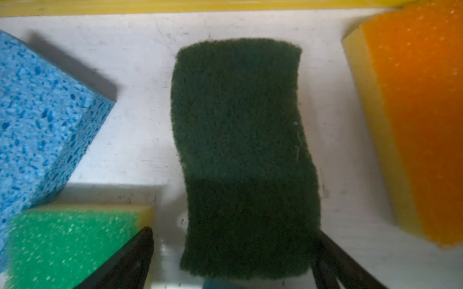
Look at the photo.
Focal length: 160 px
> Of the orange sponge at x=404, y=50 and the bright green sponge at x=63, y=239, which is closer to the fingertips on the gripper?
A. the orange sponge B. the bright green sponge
B.
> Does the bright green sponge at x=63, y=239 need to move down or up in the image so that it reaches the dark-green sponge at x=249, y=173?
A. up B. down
A.
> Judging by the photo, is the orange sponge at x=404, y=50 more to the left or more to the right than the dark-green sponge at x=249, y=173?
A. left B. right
B.
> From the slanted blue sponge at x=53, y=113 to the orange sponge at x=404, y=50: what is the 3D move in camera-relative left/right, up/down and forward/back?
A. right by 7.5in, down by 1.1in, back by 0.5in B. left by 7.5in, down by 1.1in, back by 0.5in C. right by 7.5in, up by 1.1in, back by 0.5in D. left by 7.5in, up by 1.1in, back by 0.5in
C.
